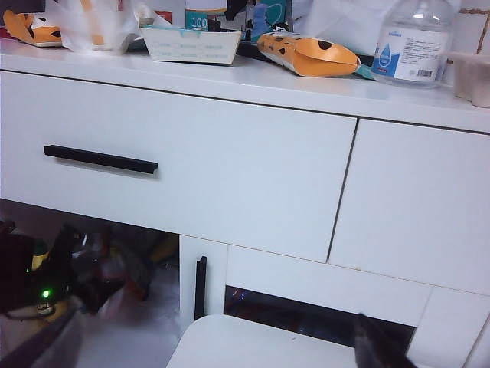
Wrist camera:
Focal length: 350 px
the sanitiser bottle side relative to gripper (left/right): right
the sanitiser bottle offset from the gripper tips along pointing direction (centimetres): 37
the horizontal black handle at (57, 151) lateral offset from the gripper axis (centimetres; use signs: + is right): -24
the horizontal black handle at (57, 151) forward distance from tips along the gripper's pointing direction (centimetres): 33
